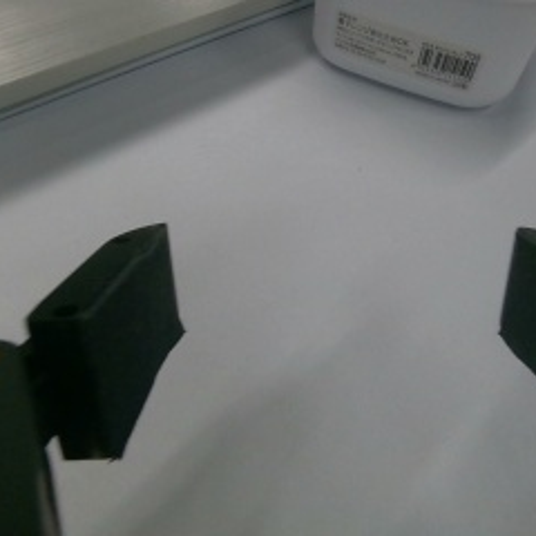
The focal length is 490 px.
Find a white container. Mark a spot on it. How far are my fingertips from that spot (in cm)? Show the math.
Where the fingertips would meet: pixel (351, 276), depth: about 11.2 cm
White container: pixel (447, 50), depth: about 21.6 cm
Ahead = object depth - fingertip depth = 21.6 - 11.2 = 10.4 cm
Right of the fingertips: about 5.2 cm
Down from the fingertips: about -9.9 cm
Distance = sqrt(ahead^2 + right^2 + down^2) = sqrt(10.4^2 + 5.2^2 + (-9.9)^2) = 15.3 cm
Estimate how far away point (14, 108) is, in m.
0.20
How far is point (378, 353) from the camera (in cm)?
15.5
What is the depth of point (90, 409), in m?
0.07
